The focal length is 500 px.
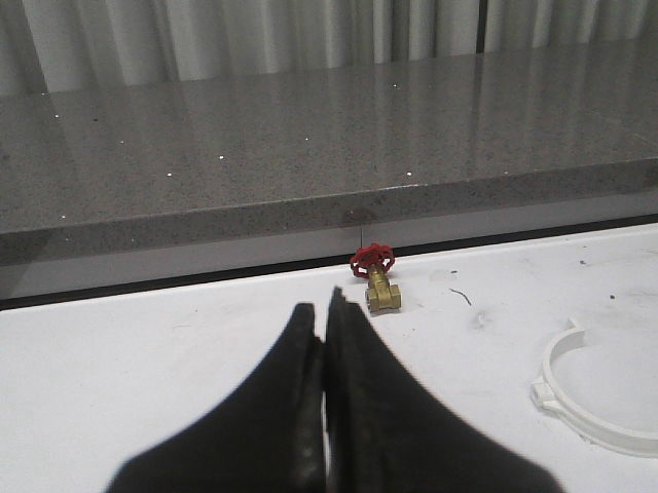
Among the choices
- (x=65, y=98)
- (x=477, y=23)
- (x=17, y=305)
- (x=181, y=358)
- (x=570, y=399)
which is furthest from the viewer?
(x=477, y=23)

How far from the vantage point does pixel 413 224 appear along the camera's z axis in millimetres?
606

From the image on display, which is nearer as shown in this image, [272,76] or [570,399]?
[570,399]

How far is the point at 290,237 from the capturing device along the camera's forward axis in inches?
23.33

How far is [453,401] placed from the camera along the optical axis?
1.393ft

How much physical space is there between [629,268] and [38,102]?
1063mm

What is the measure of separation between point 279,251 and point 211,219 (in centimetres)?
8.9

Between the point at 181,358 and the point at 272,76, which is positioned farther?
the point at 272,76

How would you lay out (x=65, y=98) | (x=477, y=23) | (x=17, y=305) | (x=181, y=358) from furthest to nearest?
1. (x=477, y=23)
2. (x=65, y=98)
3. (x=17, y=305)
4. (x=181, y=358)

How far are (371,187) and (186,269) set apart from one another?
0.24m

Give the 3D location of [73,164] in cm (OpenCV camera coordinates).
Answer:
(-35.4, -8.1, 70.1)

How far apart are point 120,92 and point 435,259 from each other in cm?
77.3

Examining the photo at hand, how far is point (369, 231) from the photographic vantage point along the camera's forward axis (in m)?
0.60

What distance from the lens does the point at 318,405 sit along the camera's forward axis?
0.282ft

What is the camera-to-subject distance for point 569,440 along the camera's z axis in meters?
0.39

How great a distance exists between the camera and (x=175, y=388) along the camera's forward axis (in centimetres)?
45.7

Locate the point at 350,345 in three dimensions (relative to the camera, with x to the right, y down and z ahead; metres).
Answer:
(0.004, 0.023, 0.097)

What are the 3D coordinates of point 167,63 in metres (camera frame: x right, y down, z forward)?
(-0.356, -0.351, 1.110)

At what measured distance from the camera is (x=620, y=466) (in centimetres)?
36.3

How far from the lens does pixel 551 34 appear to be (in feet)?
3.85

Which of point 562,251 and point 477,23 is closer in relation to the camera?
point 562,251

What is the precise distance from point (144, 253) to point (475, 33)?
909mm

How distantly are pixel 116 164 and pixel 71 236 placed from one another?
169 mm
